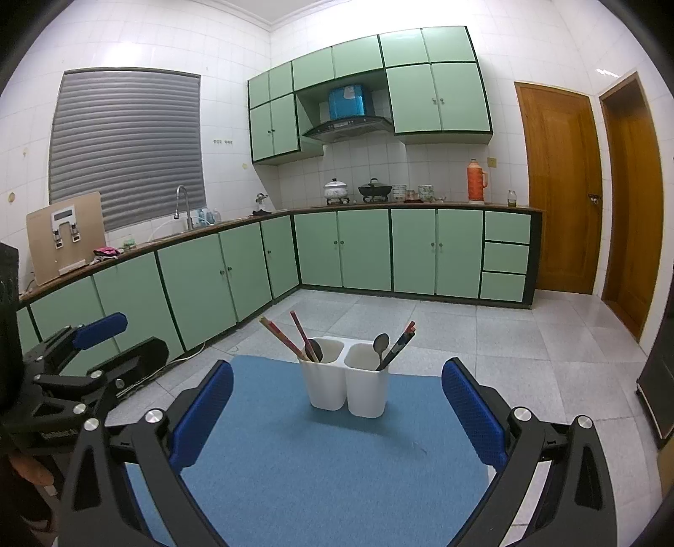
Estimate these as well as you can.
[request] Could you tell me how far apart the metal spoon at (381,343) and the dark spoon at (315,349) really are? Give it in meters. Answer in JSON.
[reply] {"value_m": 0.12}
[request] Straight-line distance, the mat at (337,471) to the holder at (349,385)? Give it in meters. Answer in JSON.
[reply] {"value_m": 0.15}
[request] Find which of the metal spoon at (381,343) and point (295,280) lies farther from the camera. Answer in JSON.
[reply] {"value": "point (295,280)"}
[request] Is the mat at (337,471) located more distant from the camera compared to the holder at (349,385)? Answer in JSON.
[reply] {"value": false}
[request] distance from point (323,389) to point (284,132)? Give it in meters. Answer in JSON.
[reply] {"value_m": 2.51}
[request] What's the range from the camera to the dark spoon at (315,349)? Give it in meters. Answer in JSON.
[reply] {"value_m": 0.45}
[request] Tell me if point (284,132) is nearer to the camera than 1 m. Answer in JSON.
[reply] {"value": false}
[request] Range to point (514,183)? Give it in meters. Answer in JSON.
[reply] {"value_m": 1.81}
